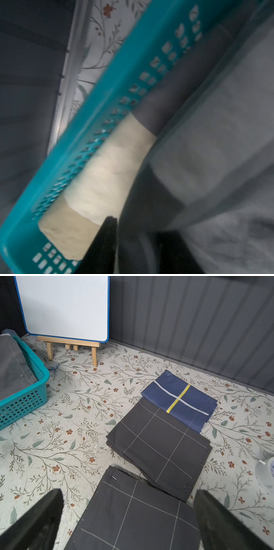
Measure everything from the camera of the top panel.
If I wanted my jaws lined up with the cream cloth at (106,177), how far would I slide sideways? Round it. Left 3 cm
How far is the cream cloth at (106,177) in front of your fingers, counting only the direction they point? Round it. 5 cm
